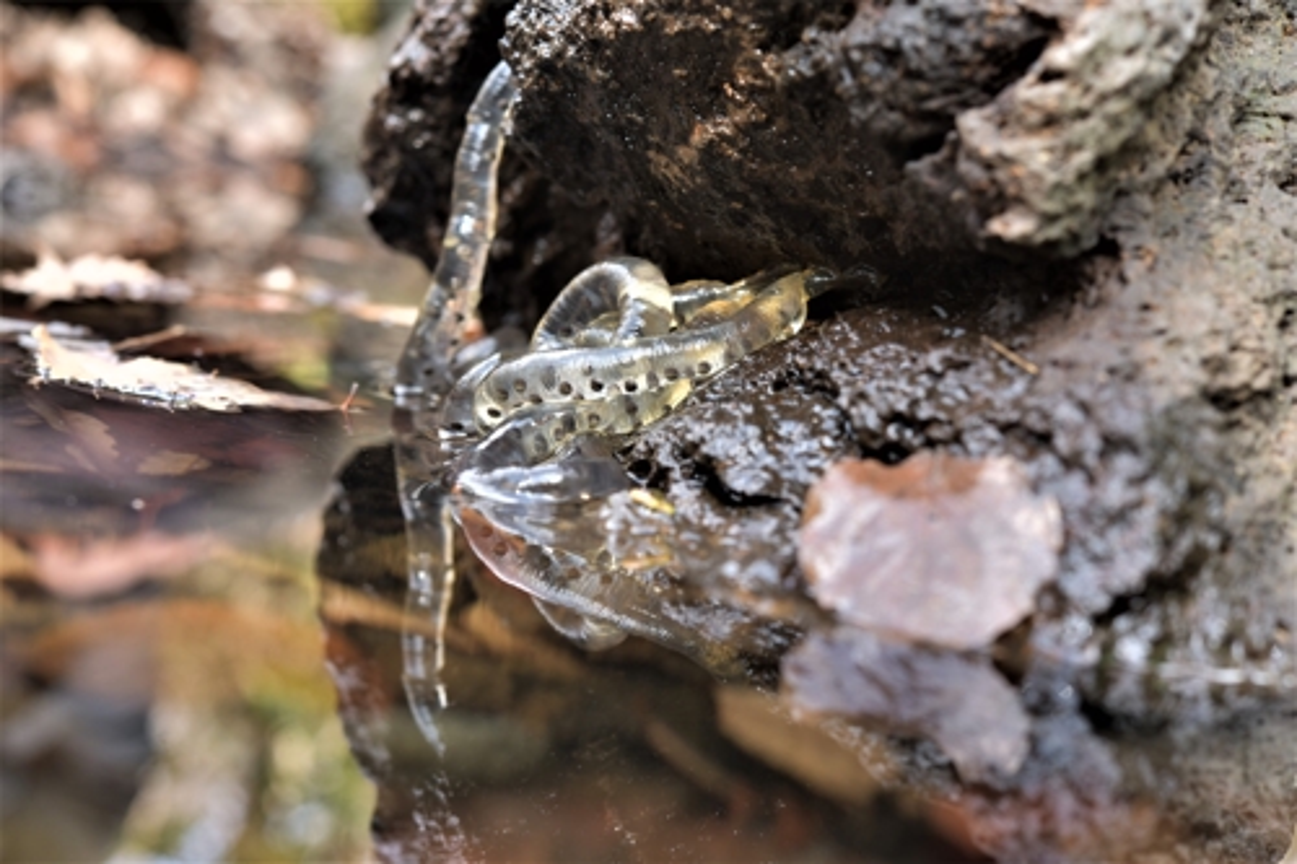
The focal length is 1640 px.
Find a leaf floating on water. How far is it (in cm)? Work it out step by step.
Position in the image: (149, 377)
Edge pixels: (24, 343), (333, 408)
Size in the image = sqrt((333 - 24)^2 + (408 - 343)^2) = 316 px
Actual size: about 6.0 cm
Depth = focal length * actual size / size in the image = 1640 * 6.0 / 316 = 31.1 cm
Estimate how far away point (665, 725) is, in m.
0.199
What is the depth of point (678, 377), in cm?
27.8
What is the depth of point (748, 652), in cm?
21.7
